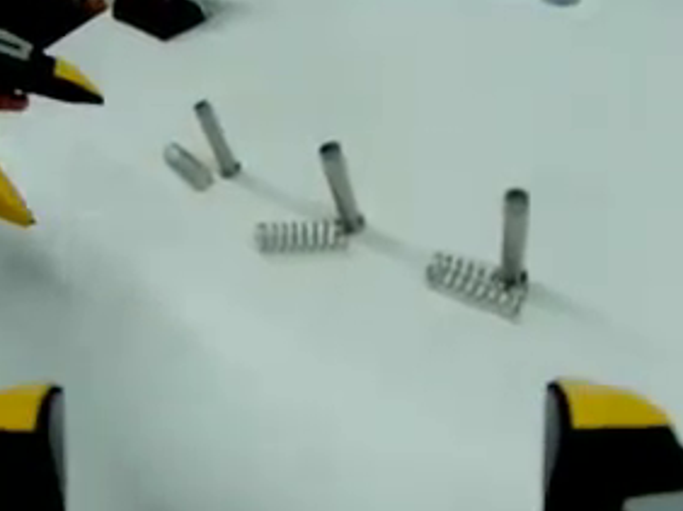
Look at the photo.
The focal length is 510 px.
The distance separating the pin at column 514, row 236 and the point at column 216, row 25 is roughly 48.1 centimetres.
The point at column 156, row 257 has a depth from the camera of 31.0 centimetres.
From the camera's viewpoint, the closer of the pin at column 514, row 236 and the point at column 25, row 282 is the pin at column 514, row 236.
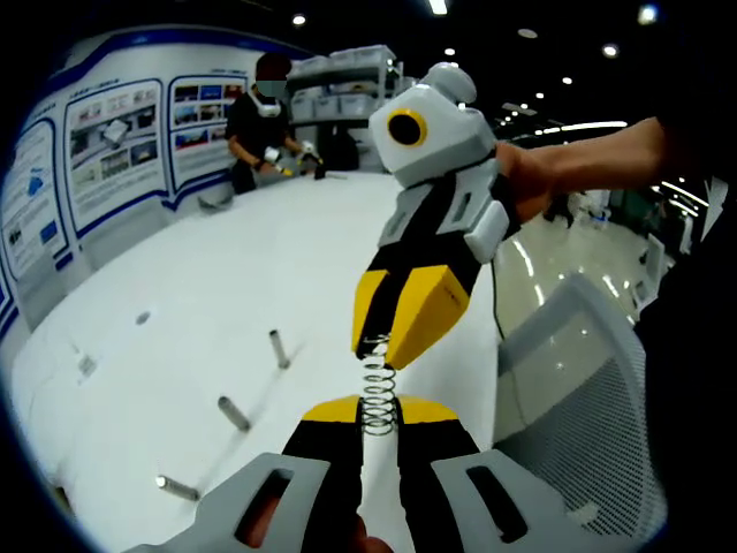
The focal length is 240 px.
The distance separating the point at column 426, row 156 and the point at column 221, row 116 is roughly 262.8 centimetres.
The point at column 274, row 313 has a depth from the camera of 36.5 centimetres.
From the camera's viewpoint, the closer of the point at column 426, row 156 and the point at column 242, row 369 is the point at column 426, row 156.
